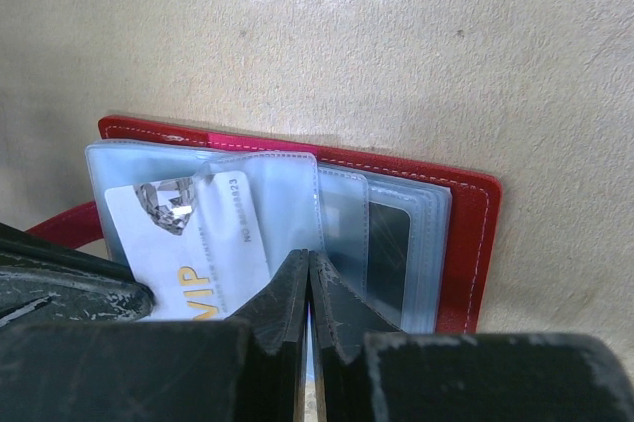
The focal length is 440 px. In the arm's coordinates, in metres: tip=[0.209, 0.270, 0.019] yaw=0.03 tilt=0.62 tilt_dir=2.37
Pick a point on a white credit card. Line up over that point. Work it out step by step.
White credit card: pixel (184, 242)
Spot straight below the gripper: (329, 245)
Gap right in the picture ≈ -0.049 m
Gap up in the picture ≈ 0.000 m
Picture right, in the arm's axes = (cos(yaw), sin(yaw)) = (cos(0.03), sin(0.03)) = (1.000, 0.030)
Picture up, in the arm's axes = (-sin(yaw), cos(yaw)) = (-0.030, 1.000)
Move = gap right · picture right + gap up · picture up = -0.049 · (1.000, 0.030) + 0.000 · (-0.030, 1.000) = (-0.049, -0.001) m
Target = tip + move = (0.209, 0.270) + (-0.049, -0.001) = (0.160, 0.269) m
Length of the move = √((-0.049)² + (-0.001)²) = 0.049 m
Already lined up (within 0.02 m)? 0.049 ≥ 0.02, so no
